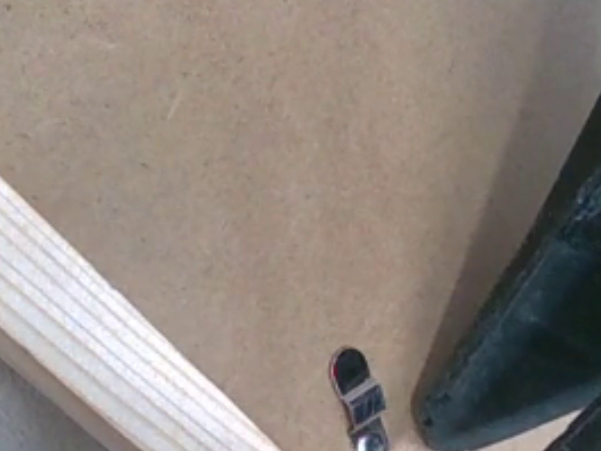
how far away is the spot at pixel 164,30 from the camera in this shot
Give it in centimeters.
The spot at pixel 164,30 sits 14.5 cm from the camera.

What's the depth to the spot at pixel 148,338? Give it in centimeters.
The estimated depth of the spot at pixel 148,338 from the camera is 13.2 cm.

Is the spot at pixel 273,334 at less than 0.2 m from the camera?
yes

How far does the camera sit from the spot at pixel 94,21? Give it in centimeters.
The depth of the spot at pixel 94,21 is 13.9 cm.

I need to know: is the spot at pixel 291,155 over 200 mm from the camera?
no

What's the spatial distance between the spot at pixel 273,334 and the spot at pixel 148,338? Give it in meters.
The Euclidean distance from the spot at pixel 273,334 to the spot at pixel 148,338 measures 0.029 m.

